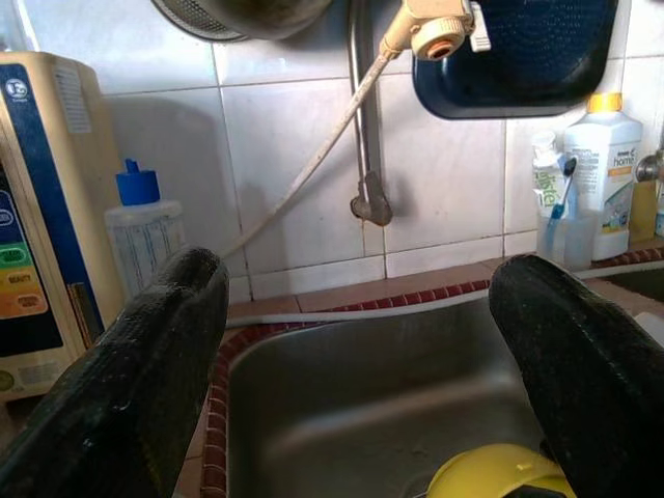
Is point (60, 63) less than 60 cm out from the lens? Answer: Yes
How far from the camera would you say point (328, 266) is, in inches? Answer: The camera is 23.0 in from point (328, 266).
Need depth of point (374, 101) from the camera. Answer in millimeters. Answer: Roughly 535 mm.
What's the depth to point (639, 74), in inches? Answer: It's 23.7 in away.
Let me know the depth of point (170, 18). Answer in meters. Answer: 0.455 m or so.
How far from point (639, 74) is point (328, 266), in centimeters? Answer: My estimate is 54.2 cm.
